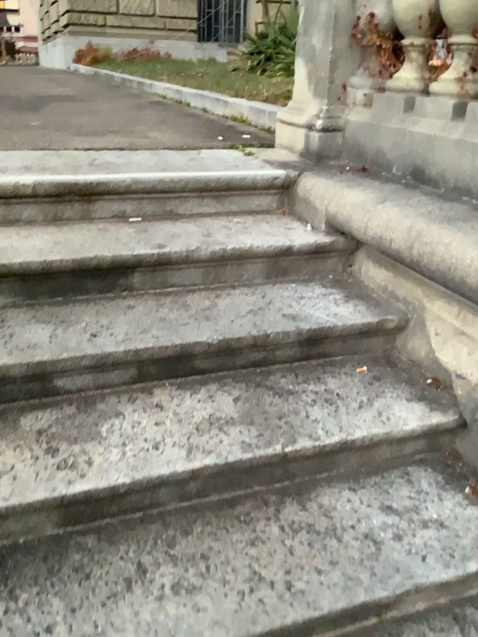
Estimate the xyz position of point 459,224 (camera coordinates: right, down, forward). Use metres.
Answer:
(0.55, -0.24, 1.48)

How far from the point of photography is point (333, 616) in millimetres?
1169

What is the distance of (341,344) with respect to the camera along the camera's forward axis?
1.73 metres

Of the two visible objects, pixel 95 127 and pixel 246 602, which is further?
pixel 95 127

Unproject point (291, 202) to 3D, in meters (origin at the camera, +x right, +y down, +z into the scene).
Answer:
(0.19, -0.42, 2.15)

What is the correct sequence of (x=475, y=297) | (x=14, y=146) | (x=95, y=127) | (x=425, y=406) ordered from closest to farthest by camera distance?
(x=475, y=297)
(x=425, y=406)
(x=14, y=146)
(x=95, y=127)

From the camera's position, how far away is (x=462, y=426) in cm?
152

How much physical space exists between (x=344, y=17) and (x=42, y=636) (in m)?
2.13

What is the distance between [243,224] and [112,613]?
1.28m

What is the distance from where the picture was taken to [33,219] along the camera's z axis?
6.19 ft

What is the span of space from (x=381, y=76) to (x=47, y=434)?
1620mm

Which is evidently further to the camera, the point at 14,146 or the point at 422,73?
the point at 14,146

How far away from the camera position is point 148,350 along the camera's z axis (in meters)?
1.51

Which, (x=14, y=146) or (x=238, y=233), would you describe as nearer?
(x=238, y=233)

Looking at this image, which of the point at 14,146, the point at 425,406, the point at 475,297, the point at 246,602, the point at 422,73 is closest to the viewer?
the point at 246,602

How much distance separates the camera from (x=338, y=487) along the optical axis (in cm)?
147

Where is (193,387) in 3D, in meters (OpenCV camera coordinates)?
(-0.12, 0.19, 1.60)

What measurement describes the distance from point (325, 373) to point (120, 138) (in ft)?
6.17

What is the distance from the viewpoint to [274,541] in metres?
1.30

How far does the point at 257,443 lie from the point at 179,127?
2477 mm

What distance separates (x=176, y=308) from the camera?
172cm

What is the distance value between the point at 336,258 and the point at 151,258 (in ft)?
2.06

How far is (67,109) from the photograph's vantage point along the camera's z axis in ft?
13.2
